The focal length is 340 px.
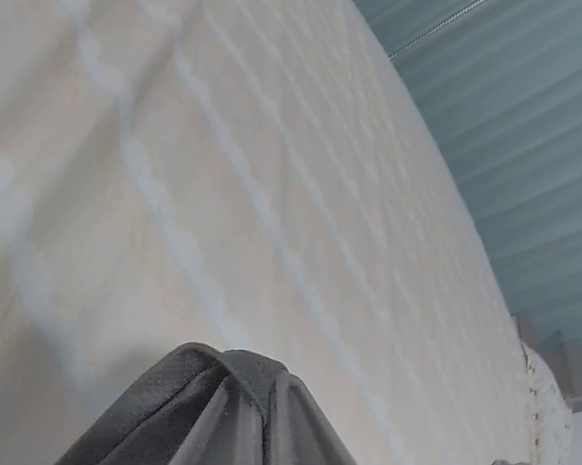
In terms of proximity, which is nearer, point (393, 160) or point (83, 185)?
point (83, 185)

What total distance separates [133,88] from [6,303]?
0.134m

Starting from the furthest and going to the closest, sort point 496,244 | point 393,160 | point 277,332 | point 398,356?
1. point 496,244
2. point 393,160
3. point 398,356
4. point 277,332

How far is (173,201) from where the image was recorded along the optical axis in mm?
177

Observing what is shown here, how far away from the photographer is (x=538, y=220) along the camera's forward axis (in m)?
1.265

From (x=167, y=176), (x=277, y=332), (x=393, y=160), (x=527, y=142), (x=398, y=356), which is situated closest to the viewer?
(x=167, y=176)

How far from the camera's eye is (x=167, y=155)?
0.183 meters

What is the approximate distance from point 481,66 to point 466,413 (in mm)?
1218

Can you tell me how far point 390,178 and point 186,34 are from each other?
13.96 inches

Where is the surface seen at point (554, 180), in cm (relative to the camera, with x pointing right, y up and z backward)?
(107.0, 18.8, -117.2)

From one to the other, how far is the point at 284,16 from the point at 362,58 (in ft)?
1.010

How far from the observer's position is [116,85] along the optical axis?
163 mm

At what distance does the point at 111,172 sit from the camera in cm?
15.0

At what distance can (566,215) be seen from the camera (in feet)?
3.941

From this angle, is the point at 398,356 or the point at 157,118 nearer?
the point at 157,118

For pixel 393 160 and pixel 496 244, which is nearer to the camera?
pixel 393 160

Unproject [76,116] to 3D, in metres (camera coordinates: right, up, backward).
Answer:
(-0.105, 0.056, -0.140)

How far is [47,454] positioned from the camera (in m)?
0.092

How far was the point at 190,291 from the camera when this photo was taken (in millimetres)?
169

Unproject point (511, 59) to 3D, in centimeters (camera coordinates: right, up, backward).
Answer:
(84.9, 63.1, -106.1)

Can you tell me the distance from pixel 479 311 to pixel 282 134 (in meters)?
0.653

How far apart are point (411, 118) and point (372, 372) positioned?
0.730m

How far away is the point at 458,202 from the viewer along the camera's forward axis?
959mm
